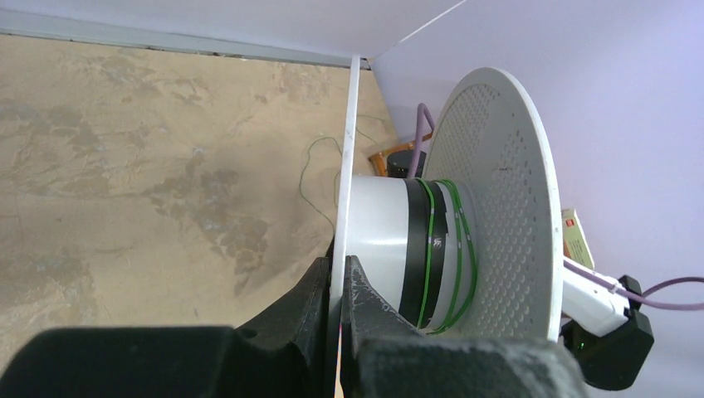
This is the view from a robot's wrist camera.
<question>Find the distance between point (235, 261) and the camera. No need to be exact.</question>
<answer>19 in.</answer>
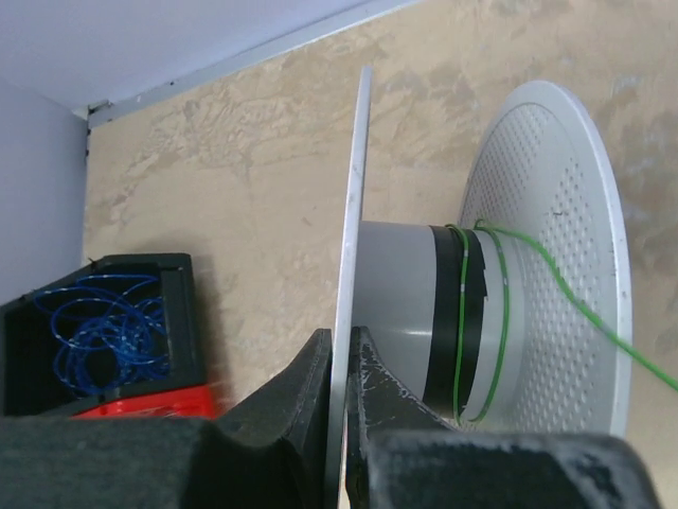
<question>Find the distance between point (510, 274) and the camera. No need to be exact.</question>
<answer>6 in.</answer>
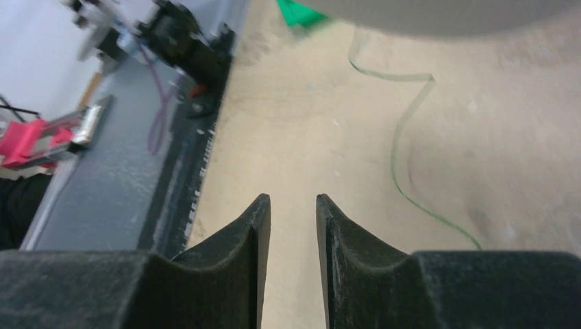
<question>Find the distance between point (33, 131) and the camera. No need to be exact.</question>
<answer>36 in.</answer>
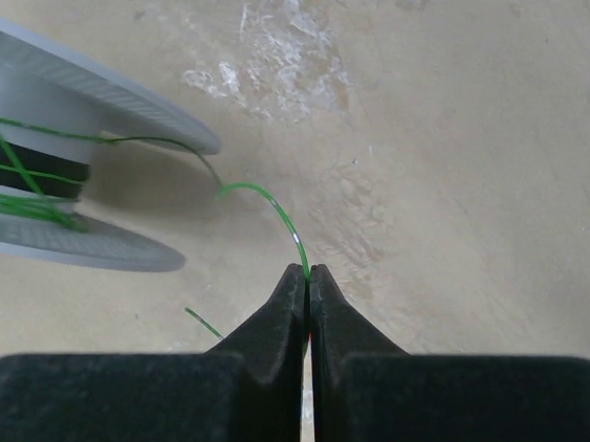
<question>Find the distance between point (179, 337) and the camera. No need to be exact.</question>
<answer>13 in.</answer>
